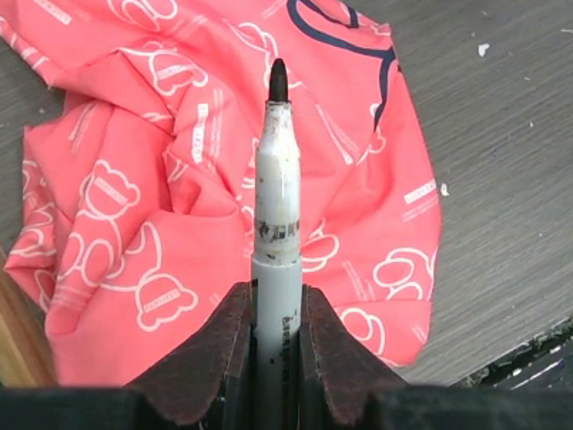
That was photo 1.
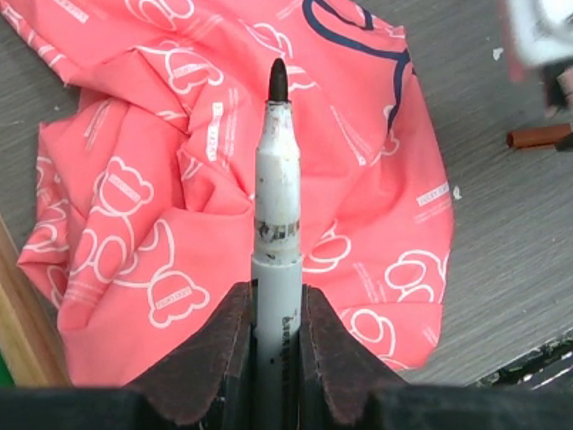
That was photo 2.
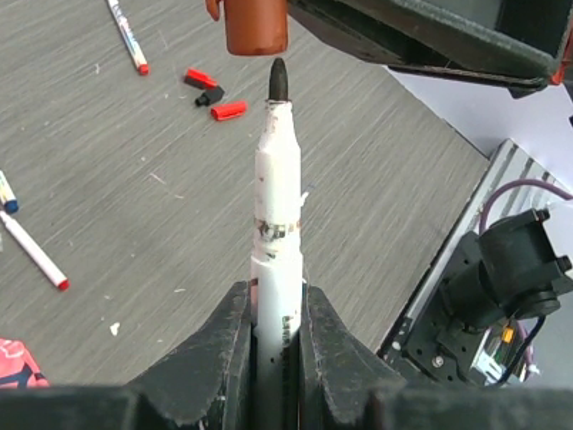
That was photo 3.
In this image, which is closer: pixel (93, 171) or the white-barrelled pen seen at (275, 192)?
The white-barrelled pen seen at (275, 192)
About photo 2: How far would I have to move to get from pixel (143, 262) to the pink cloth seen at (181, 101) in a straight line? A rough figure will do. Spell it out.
Ninety-five millimetres
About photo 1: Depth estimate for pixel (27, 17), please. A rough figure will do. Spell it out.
Three hundred thirty millimetres
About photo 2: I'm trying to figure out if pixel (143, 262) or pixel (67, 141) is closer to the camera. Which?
Pixel (143, 262)
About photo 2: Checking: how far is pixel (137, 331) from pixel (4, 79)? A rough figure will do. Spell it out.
Two hundred sixteen millimetres
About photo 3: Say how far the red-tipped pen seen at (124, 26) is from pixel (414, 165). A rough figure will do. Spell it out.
Three hundred seventy-one millimetres
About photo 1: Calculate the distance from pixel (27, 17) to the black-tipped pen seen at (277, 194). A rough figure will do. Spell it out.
Two hundred ninety-eight millimetres
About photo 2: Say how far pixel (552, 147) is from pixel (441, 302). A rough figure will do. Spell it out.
One hundred forty-seven millimetres
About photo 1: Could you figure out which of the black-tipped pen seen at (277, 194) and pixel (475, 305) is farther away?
Pixel (475, 305)
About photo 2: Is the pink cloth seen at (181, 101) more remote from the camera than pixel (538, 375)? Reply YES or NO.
NO
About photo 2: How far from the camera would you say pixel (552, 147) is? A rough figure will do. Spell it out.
Three hundred eighty-nine millimetres
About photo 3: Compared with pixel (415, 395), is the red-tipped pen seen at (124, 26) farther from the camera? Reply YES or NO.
YES
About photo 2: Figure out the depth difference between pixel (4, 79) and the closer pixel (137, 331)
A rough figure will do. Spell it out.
One hundred three millimetres
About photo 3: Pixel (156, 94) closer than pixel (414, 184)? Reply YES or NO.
YES
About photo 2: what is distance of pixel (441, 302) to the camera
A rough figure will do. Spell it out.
Three hundred thirty-two millimetres
